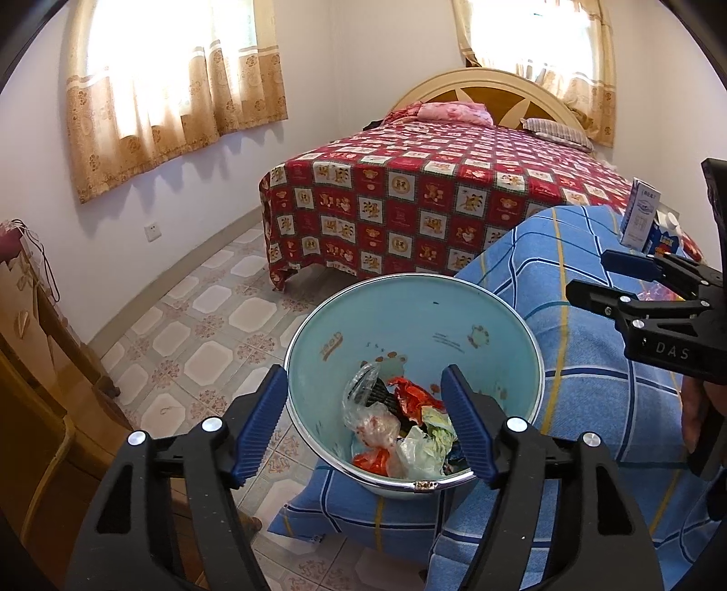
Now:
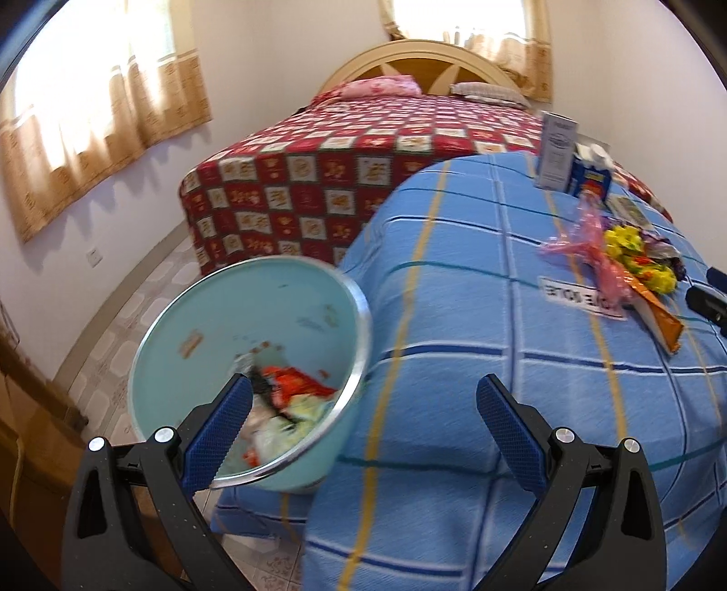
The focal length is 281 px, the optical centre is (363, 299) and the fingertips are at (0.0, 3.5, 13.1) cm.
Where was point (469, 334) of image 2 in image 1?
[607, 362]
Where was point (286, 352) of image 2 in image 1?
[405, 363]
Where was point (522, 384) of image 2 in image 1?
[638, 399]
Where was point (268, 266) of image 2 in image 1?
[426, 282]
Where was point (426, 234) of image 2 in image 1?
[563, 279]
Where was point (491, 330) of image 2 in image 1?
[620, 360]
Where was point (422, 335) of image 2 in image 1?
[577, 360]
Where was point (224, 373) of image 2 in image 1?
[349, 377]
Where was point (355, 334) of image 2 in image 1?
[533, 356]
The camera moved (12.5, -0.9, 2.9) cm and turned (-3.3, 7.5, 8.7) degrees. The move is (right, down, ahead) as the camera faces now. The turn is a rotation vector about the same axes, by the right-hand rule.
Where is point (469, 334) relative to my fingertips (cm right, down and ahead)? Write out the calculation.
In image 1: (607, 362)
Lens distortion: too large to triangulate
Estimated depth ≈ 16.9 cm
Right of the camera ≈ 6.7 cm
Down from the camera ≈ 2.2 cm
Offset = (right, down, depth) - fingertips = (6.7, 2.2, 16.9) - (0.0, 3.5, 13.1) = (6.7, -1.3, 3.8) cm
Between the fingers? no
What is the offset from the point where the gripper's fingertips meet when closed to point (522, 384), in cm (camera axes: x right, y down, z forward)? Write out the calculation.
In image 1: (638, 399)
Lens distortion: too large to triangulate
Estimated depth ≈ 14.0 cm
Right of the camera ≈ 9.3 cm
Down from the camera ≈ 5.0 cm
Offset = (right, down, depth) - fingertips = (9.3, 5.0, 14.0) - (0.0, 3.5, 13.1) = (9.3, 1.5, 0.9) cm
Between the fingers? no
